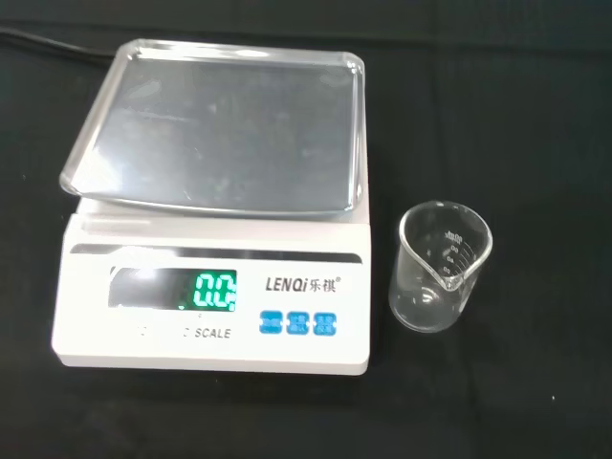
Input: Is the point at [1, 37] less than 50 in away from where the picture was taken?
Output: Yes
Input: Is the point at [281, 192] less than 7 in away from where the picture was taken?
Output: No
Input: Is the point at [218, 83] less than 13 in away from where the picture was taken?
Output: No
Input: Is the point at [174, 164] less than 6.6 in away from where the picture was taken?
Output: No
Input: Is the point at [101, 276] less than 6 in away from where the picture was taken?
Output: No
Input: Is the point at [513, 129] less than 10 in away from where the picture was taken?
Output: No
